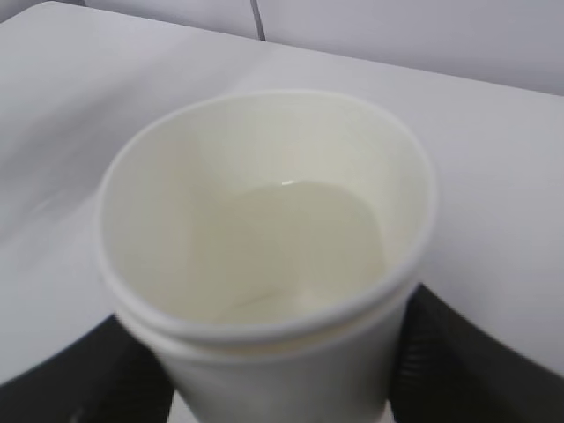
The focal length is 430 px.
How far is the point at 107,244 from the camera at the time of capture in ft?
0.274

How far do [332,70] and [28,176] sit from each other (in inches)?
9.49

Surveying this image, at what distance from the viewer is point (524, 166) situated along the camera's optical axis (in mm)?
226

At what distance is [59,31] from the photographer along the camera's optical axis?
0.523 meters

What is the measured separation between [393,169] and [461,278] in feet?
0.377

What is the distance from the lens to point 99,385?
2.62 inches

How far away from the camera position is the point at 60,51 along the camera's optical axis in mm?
479

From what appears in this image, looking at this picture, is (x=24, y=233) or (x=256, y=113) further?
(x=24, y=233)

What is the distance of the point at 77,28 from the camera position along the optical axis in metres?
0.514

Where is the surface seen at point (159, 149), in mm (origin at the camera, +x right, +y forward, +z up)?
(-30, 105, 11)

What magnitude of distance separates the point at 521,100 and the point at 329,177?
199mm

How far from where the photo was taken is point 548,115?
0.246 meters

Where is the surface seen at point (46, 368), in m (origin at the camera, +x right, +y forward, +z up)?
(-0.039, 0.072, -0.029)

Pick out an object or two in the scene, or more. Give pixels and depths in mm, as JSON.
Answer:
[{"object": "cup", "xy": [264, 248], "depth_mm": 132}]

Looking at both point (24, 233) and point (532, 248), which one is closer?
point (532, 248)

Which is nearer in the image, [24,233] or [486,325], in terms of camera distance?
[486,325]

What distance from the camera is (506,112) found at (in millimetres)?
255
